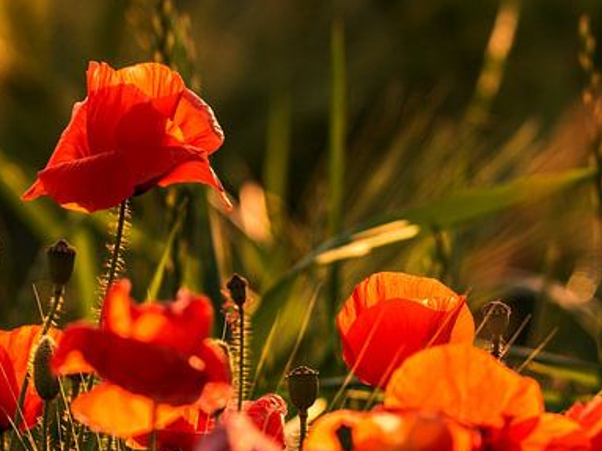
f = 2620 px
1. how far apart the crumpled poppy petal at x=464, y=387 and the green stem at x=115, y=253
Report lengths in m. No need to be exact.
About 0.16m apart.
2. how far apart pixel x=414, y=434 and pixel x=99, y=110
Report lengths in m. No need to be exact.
About 0.21m apart.
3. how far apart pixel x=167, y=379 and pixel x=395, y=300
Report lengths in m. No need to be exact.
About 0.13m apart.
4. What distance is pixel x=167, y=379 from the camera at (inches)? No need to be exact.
Estimated at 29in.
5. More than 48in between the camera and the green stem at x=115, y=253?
No.
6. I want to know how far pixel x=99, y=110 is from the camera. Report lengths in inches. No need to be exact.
Roughly 35in.
